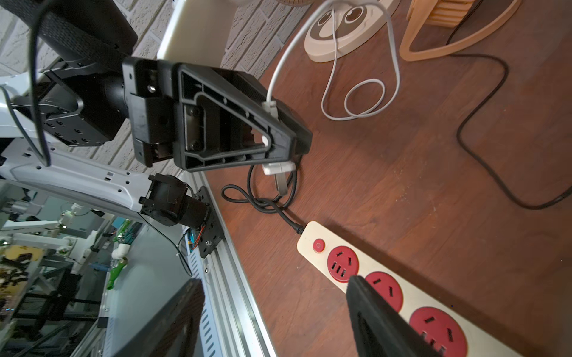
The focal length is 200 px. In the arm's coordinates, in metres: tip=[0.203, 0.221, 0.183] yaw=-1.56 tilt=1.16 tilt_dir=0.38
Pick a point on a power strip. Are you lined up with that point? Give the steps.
Power strip: at (447, 331)
Where the gripper would land if lowered vertically: (385, 303)
Error right in the picture ≈ 0.049 m
Error up in the picture ≈ -0.019 m
Picture right, in the arm's axes = (cos(yaw), sin(yaw)) = (cos(-1.56), sin(-1.56)) = (0.011, -1.000)
Picture up, in the arm's axes = (-sin(yaw), cos(yaw)) = (1.000, 0.011)
Move = error right × picture right + error up × picture up = 0.049 × (0.011, -1.000) + (-0.019) × (1.000, 0.011) = (-0.018, -0.049) m
Target = tip + move = (0.203, 0.221) + (-0.018, -0.049) = (0.185, 0.172) m
Length of the move = √((-0.018)² + (-0.049)²) = 0.052 m
Lined up (within 0.02 m)? 0.052 ≥ 0.02, so no
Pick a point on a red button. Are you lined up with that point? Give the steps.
Red button: at (318, 243)
Where the gripper would land if lowered vertically: (385, 303)
Error right in the picture ≈ -0.054 m
Error up in the picture ≈ 0.061 m
Picture right, in the arm's axes = (cos(yaw), sin(yaw)) = (cos(-1.56), sin(-1.56)) = (0.011, -1.000)
Picture up, in the arm's axes = (-sin(yaw), cos(yaw)) = (1.000, 0.011)
Move = error right × picture right + error up × picture up = -0.054 × (0.011, -1.000) + 0.061 × (1.000, 0.011) = (0.060, 0.055) m
Target = tip + move = (0.203, 0.221) + (0.060, 0.055) = (0.263, 0.276) m
Length of the move = √(0.060² + 0.055²) = 0.081 m
Lined up (within 0.02 m)? 0.081 ≥ 0.02, so no
